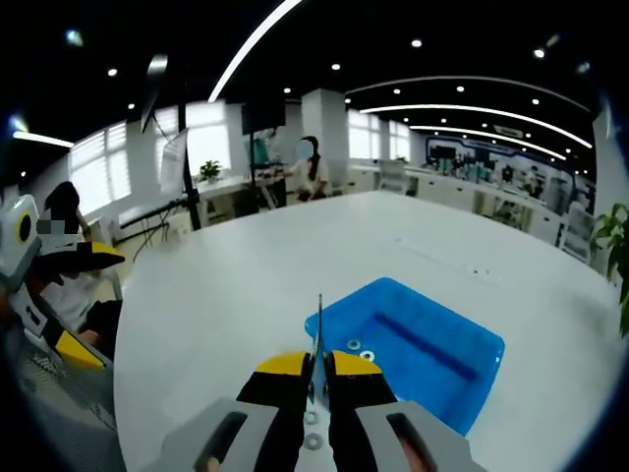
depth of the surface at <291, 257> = 0.41 m.
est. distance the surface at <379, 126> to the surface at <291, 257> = 6.06 m.
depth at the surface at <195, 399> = 0.14 m.
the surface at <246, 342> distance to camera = 0.22 m.
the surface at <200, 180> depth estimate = 2.71 m.
